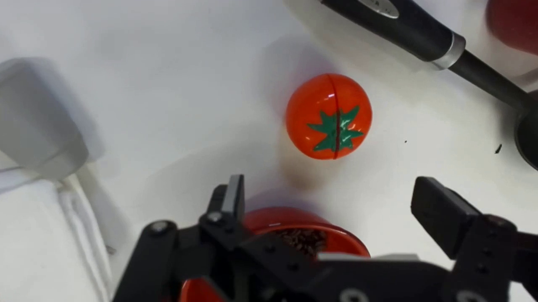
Find the true width of the tomato at [329, 108].
[A] 6 cm
[B] 4 cm
Answer:
A
When you look at this picture and think about how far things are from the camera, which would you say is nearer, the tomato at [329, 108] or the red bowl at [267, 219]?
[A] the tomato
[B] the red bowl
Answer:
A
